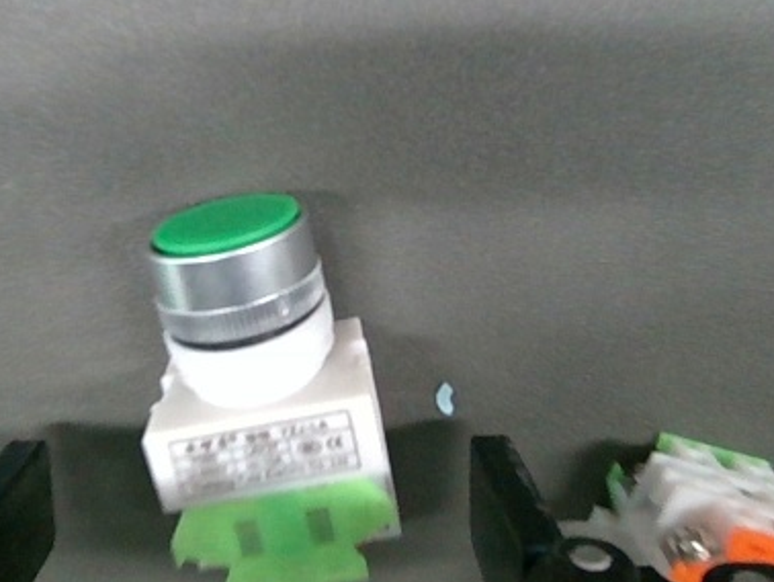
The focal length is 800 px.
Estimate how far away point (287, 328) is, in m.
0.12
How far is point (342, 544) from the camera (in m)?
0.13
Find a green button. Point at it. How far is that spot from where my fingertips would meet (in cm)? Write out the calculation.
Where the fingertips would meet: at (263, 497), depth ≈ 16.4 cm
Green button: at (228, 224), depth ≈ 12.7 cm
Ahead = object depth - fingertip depth = 12.7 - 16.4 = -3.7 cm
Right of the fingertips ≈ -0.3 cm
Down from the fingertips ≈ -5.8 cm
Total distance = √(ahead² + right² + down²) = √((-3.7)² + (-0.3)² + (-5.8)²) = 6.9 cm
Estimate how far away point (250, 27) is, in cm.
13.3
